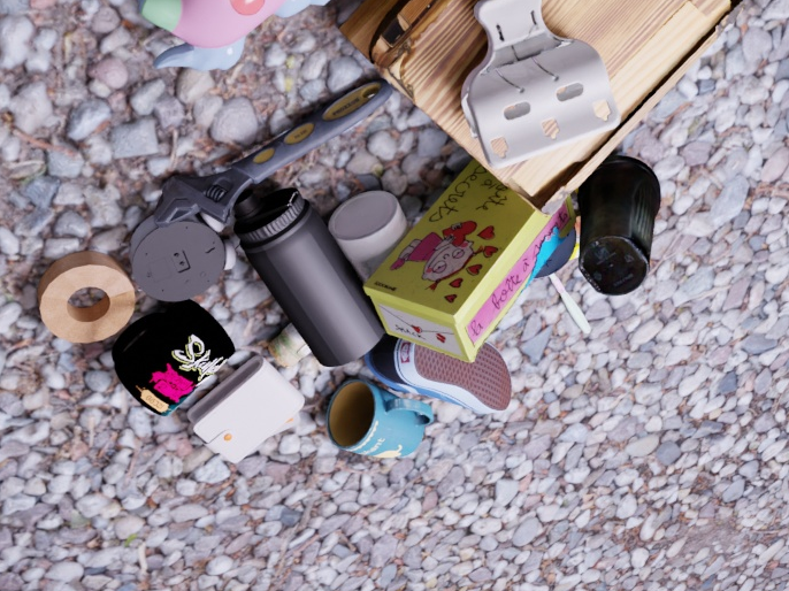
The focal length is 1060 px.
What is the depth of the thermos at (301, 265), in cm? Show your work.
Edge pixels: (260, 198), (367, 352)
Physical size parallel to the image plane ≈ 19.4 cm
Size in pixels = √((367 - 260)² + (352 - 198)²) = 188 px
Depth = focal length · physical size / size in pixels = 1060 · 19.4 / 188 = 109.4 cm
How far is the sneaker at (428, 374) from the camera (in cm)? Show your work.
Edge pixels: (367, 368), (511, 382)
Physical size parallel to the image plane ≈ 17.8 cm
Size in pixels = √((511 - 367)² + (382 - 368)²) = 145 px
Depth = focal length · physical size / size in pixels = 1060 · 17.8 / 145 = 130.1 cm
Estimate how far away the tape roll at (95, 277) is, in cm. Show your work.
Edge pixels: (36, 295), (136, 295)
Physical size parallel to the image plane ≈ 10.1 cm
Size in pixels = 136 - 36 = 100 px
Depth = focal length · physical size / size in pixels = 1060 · 10.1 / 100 = 107.1 cm
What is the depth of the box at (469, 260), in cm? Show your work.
Edge pixels: (569, 200), (433, 349)
Physical size parallel to the image plane ≈ 21.1 cm
Size in pixels = √((569 - 433)² + (349 - 200)²) = 202 px
Depth = focal length · physical size / size in pixels = 1060 · 21.1 / 202 = 110.7 cm
